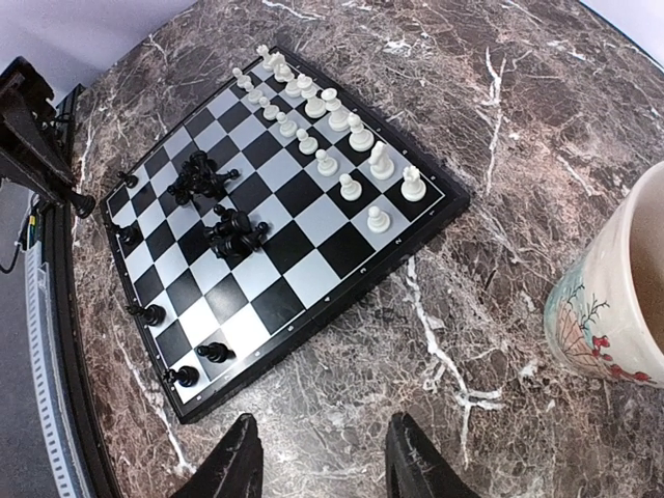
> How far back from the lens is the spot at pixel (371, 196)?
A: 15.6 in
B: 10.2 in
B
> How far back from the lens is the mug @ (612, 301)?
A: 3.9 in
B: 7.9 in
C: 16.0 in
A
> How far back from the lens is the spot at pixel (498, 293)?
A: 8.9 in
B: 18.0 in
A
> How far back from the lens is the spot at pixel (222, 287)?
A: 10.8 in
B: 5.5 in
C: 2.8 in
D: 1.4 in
A
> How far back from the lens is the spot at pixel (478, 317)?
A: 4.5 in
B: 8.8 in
B
